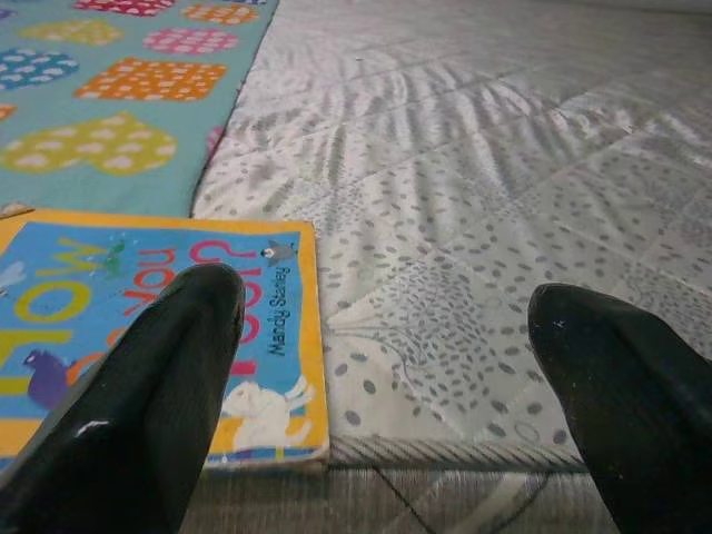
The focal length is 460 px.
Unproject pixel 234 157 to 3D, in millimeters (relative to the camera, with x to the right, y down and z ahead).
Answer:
(-106, -94, 377)

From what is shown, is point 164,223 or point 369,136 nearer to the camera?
point 164,223

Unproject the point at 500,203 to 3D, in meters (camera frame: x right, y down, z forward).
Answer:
(0.108, -0.052, 0.354)

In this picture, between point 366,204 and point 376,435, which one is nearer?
point 376,435

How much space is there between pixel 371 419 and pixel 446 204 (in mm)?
196

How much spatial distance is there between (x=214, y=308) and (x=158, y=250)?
203mm

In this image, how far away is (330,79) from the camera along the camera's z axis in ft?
1.810

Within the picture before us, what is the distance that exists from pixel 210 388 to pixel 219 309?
1.4 cm

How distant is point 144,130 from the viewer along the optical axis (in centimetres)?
39.6

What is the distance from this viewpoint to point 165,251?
26.2 cm

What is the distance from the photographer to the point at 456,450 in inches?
7.61

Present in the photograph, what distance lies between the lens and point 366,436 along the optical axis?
0.193 m

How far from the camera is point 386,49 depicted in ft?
2.223

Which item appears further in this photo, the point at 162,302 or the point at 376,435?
the point at 376,435

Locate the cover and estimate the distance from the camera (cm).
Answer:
(106,292), 23.0 cm

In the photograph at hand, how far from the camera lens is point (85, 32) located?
0.606m

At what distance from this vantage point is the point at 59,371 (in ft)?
0.619

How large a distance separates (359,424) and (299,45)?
2.020 feet
